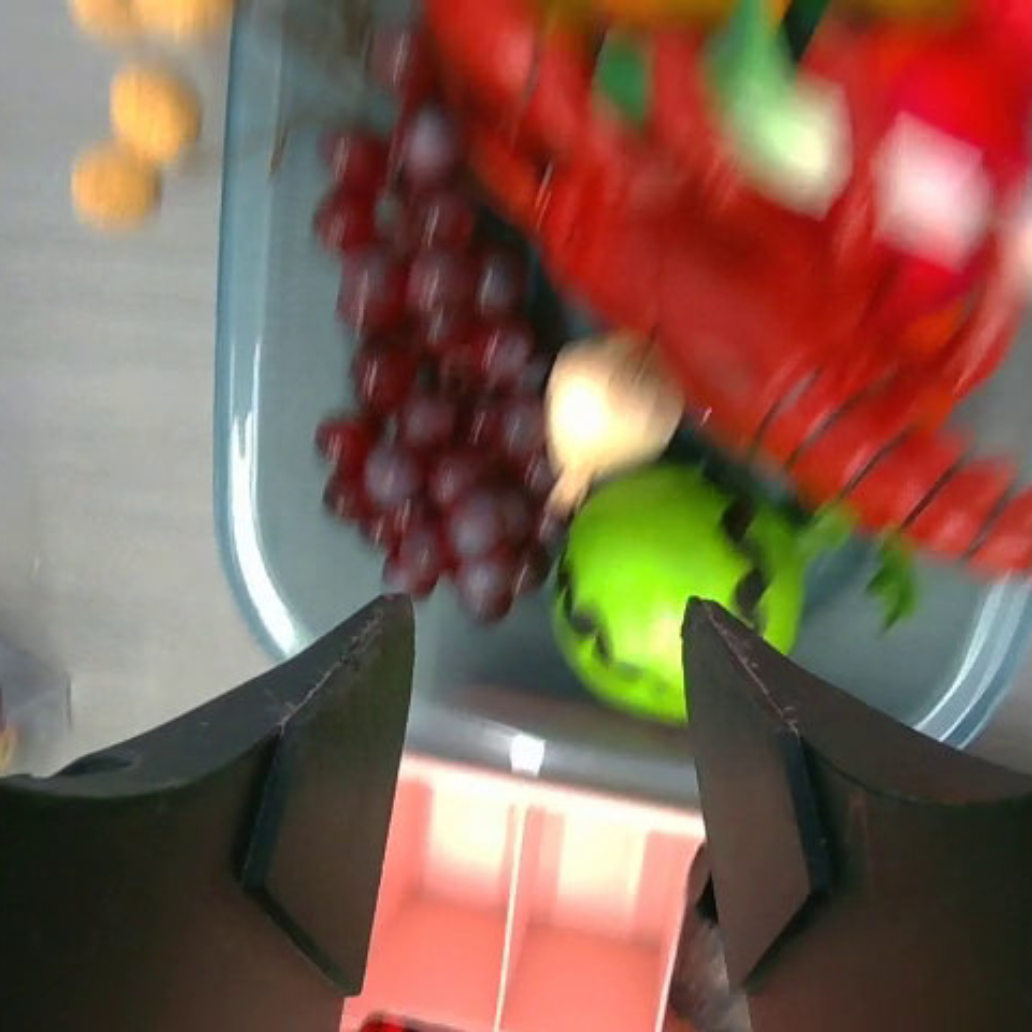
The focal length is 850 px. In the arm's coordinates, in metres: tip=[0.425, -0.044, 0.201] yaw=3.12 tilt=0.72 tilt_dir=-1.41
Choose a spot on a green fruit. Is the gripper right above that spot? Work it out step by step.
Green fruit: pixel (676, 579)
Spot straight below the gripper: (611, 507)
Offset right in the image ≈ 0.021 m
Offset up in the image ≈ -0.019 m
Image right, in the arm's axes = (cos(yaw), sin(yaw)) = (cos(3.12), sin(3.12)) = (-1.000, 0.022)
Image up, in the arm's axes = (-sin(yaw), cos(yaw)) = (-0.022, -1.000)
Move = offset right · image right + offset up · image up = 0.021 · (-1.000, 0.022) + (-0.019) · (-0.022, -1.000) = (-0.021, 0.019) m
Target = tip + move = (0.425, -0.044) + (-0.021, 0.019) = (0.404, -0.025) m
Length of the move = √((-0.021)² + 0.019²) = 0.028 m
Lined up (within 0.02 m)? 0.028 ≥ 0.02, so no
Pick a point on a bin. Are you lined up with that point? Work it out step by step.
Bin: pixel (256, 517)
Spot straight below the gripper: (611, 507)
Offset right in the image ≈ -0.114 m
Offset up in the image ≈ -0.005 m
Image right, in the arm's axes = (cos(yaw), sin(yaw)) = (cos(3.12), sin(3.12)) = (-1.000, 0.022)
Image up, in the arm's axes = (-sin(yaw), cos(yaw)) = (-0.022, -1.000)
Move = offset right · image right + offset up · image up = -0.114 · (-1.000, 0.022) + (-0.005) · (-0.022, -1.000) = (0.114, 0.002) m
Target = tip + move = (0.425, -0.044) + (0.114, 0.002) = (0.539, -0.042) m
Length of the move = √(0.114² + 0.002²) = 0.114 m
Lined up (within 0.02 m)? 0.114 ≥ 0.02, so no
